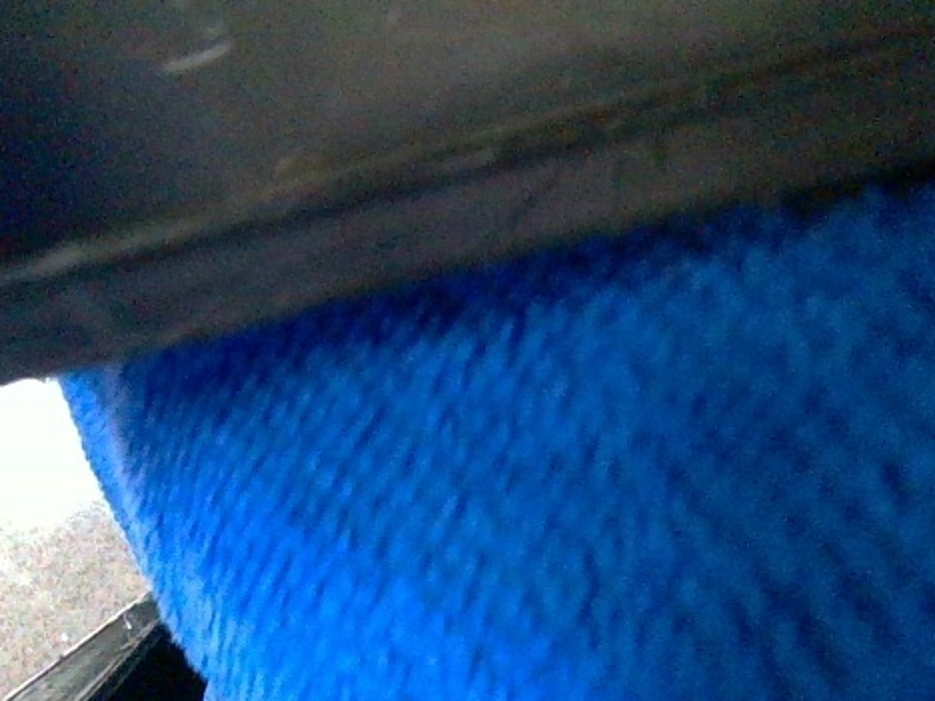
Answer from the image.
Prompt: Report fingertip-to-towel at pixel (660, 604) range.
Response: 4.9 cm

